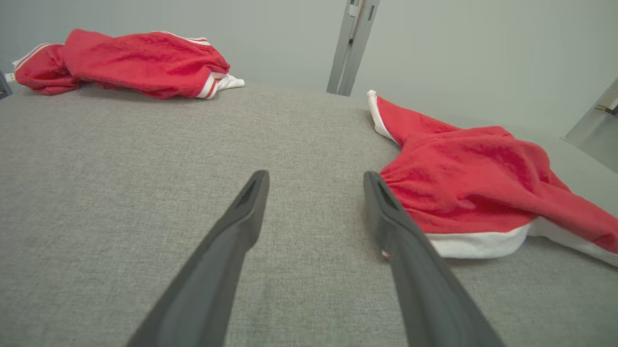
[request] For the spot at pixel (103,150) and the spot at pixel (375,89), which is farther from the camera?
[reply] the spot at pixel (375,89)
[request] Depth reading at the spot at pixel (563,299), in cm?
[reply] 18.5 cm
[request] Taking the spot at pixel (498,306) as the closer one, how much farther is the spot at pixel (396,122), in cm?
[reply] 14.3 cm
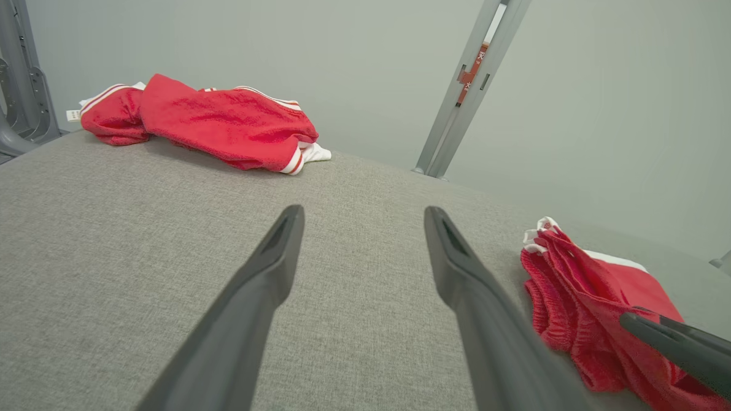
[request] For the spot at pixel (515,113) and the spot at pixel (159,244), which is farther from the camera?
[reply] the spot at pixel (515,113)
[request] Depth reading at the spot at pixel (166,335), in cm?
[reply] 17.4 cm
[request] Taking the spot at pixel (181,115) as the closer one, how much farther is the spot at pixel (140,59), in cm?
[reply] 34.5 cm
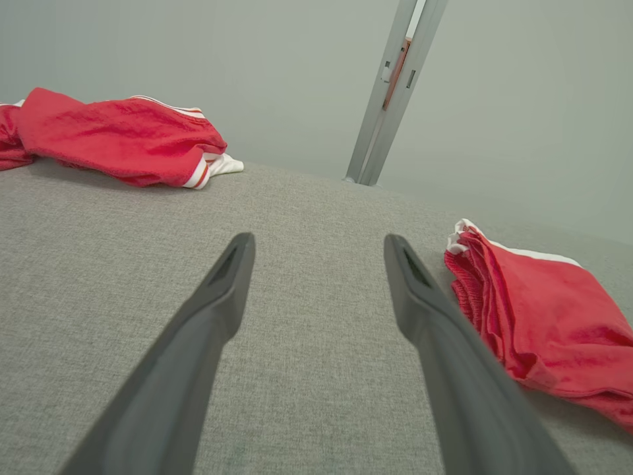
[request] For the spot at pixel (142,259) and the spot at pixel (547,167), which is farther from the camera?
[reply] the spot at pixel (547,167)
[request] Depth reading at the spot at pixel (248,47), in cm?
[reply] 60.8 cm
